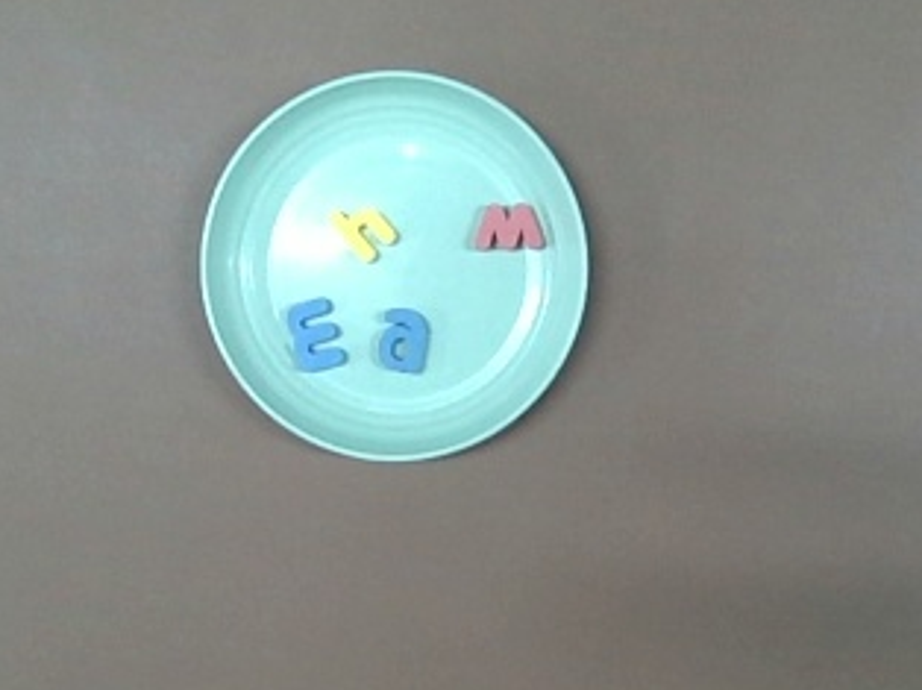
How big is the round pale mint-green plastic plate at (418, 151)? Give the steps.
Real span: about 20.0 cm
Edge pixels: (258, 129), (532, 403)
Span in pixels = sqrt((532 - 258)^2 + (403 - 129)^2) = 387 px
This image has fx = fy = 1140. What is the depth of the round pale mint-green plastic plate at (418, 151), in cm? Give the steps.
Depth = focal length * real span / span in pixels = 1140 * 20.0 / 387 = 58.9 cm
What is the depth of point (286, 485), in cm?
62.3
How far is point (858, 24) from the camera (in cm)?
59.9
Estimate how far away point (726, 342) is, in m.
0.616
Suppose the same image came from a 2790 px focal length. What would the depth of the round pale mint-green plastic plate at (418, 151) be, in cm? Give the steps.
Depth = focal length * real span / span in pixels = 2790 * 20.0 / 387 = 144.2 cm
